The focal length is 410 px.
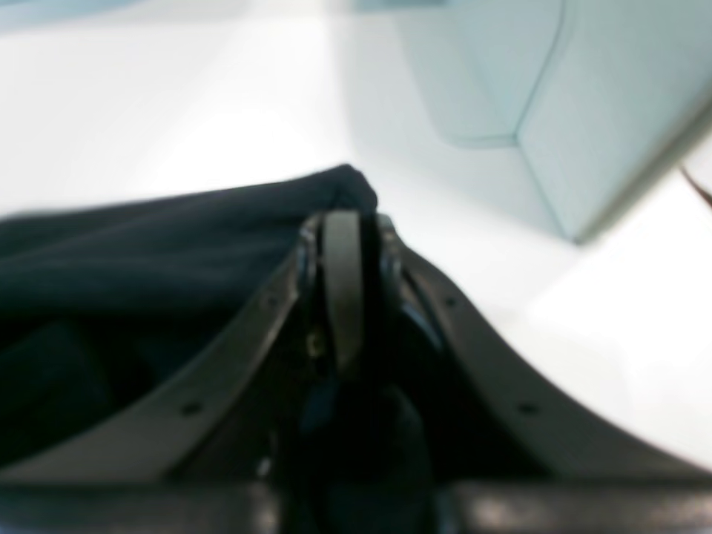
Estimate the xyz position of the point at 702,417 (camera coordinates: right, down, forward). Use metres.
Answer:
(0.183, 0.080, 0.209)

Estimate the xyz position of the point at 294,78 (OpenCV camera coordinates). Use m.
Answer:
(-0.051, -0.157, 0.340)

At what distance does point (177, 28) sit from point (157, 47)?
0.101 feet

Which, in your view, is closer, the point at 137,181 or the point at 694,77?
the point at 694,77

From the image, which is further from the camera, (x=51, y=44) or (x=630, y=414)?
(x=51, y=44)

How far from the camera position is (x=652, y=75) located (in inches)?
7.29

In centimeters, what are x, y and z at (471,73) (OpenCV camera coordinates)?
(9.8, -16.3, 34.1)

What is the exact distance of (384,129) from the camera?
1.026ft

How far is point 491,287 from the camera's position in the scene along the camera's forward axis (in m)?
0.244

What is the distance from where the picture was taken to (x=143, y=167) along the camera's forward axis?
0.288 meters

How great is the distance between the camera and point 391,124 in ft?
1.036

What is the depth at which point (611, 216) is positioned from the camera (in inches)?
9.36

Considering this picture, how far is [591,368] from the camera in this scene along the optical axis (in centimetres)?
22.0

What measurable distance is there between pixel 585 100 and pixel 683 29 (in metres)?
0.063

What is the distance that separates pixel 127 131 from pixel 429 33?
0.891 ft

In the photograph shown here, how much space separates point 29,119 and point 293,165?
0.208 m

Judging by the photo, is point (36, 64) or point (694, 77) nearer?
point (694, 77)

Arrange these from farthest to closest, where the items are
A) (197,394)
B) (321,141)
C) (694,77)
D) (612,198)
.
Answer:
(321,141)
(612,198)
(694,77)
(197,394)

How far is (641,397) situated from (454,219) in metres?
0.145

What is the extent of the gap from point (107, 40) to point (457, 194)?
1.115 feet

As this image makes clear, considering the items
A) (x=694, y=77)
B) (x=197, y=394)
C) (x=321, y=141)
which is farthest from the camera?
(x=321, y=141)

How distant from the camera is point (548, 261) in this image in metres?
0.255

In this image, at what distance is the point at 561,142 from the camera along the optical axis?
25.5cm
